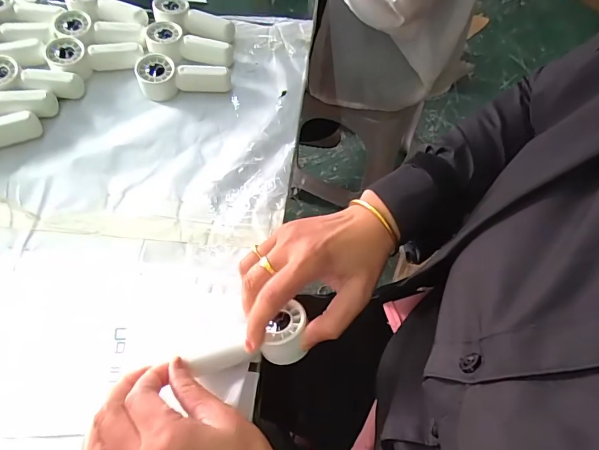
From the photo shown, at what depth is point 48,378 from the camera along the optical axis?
350 mm

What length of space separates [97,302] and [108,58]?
315 mm

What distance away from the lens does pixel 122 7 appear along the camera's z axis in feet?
1.79

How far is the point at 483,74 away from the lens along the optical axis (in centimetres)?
152.9

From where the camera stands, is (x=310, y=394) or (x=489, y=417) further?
(x=310, y=394)

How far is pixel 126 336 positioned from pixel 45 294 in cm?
9.3

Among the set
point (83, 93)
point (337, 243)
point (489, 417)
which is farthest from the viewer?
point (83, 93)

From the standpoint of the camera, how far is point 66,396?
1.127 feet

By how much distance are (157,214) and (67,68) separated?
9.03 inches

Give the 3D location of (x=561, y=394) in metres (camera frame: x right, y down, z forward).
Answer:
(0.105, 0.068, 0.162)

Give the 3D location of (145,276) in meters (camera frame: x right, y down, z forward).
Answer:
(-0.151, 0.050, 0.397)

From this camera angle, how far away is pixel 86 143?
465 millimetres

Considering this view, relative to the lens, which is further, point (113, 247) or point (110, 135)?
point (110, 135)

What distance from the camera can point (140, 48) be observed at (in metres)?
0.52

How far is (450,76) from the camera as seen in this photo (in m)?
0.79

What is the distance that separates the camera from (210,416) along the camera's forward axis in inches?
11.13

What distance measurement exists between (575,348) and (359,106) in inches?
30.05

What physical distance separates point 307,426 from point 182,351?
24.8 centimetres

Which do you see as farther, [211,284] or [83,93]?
[83,93]

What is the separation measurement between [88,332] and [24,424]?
0.271 feet

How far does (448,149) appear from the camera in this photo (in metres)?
0.36

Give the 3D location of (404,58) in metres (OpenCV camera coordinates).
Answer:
(0.180, -0.287, 0.694)

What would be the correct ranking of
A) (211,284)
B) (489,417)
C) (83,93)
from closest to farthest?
(489,417) < (211,284) < (83,93)
